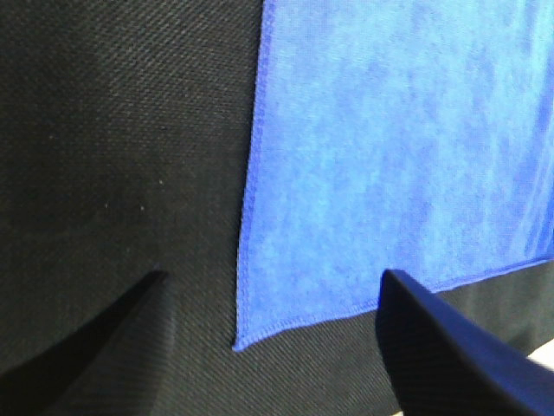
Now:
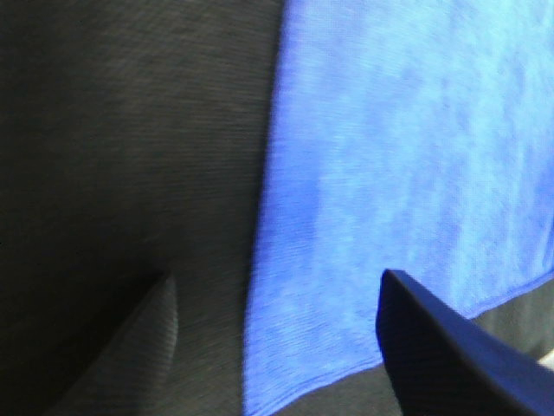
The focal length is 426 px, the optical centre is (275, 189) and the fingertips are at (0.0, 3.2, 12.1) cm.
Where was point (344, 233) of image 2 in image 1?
[320, 197]
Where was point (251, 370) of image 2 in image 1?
[241, 300]
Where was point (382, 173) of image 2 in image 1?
[353, 150]
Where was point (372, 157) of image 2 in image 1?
[344, 135]
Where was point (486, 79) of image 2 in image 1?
[453, 74]
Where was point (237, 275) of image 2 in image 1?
[229, 220]
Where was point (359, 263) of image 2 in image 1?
[335, 225]
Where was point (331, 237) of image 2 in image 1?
[308, 199]
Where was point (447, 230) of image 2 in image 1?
[419, 206]
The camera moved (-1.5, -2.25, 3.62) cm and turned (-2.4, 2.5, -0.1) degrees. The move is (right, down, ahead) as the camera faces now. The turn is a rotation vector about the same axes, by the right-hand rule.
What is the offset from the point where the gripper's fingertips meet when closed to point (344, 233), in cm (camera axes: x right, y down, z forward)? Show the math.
Same point in image 1: (320, 197)
Lens distortion: small
With the camera's turn undone = (320, 197) rotated by (2.4, -2.5, 0.1) degrees = (301, 179)
Disparity in y = 179 - 233 = -54 px
Pixels from centre = 179 - 189 = -10 px
Depth = (focal length · move down - pixels from centre · move ahead) / disparity = (426 · (-2.25) - (-10) · 3.62) / (-54) = (-958.5 - (-36.2)) / (-54) = -922.3 / (-54) = 17.1 cm
Right of the camera = (x - centre x) · depth / focal length = (344 - 275) · 17.1 / 426 = 2.8 cm
Down from the camera = (y - centre y) · depth / focal length = (233 - 189) · 17.1 / 426 = 1.8 cm
Offset = (right, down, depth) - fingertips = (2.8, 1.8, 17.1) - (0.0, 3.2, 12.1) = (2.8, -1.4, 5.0) cm
Between the fingers? no
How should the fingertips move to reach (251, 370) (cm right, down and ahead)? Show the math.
Same point in image 1: (241, 300)
Lens distortion: small
With the camera's turn undone = (241, 300) rotated by (2.4, -2.5, 0.1) degrees = (222, 282)
Disparity in y = 282 - 370 = -88 px
Pixels from centre = 282 - 189 = 93 px
Depth = (focal length · move down - pixels from centre · move ahead) / disparity = (426 · (-2.25) - 93 · 3.62) / (-88) = (-958.5 - 336.66) / (-88) = -1295.16 / (-88) = 14.7 cm
Right of the camera = (x - centre x) · depth / focal length = (251 - 275) · 14.7 / 426 = -0.8 cm
Down from the camera = (y - centre y) · depth / focal length = (370 - 189) · 14.7 / 426 = 6.2 cm
Offset = (right, down, depth) - fingertips = (-0.8, 6.2, 14.7) - (0.0, 3.2, 12.1) = (-0.8, 3.0, 2.6) cm
Between the fingers? no
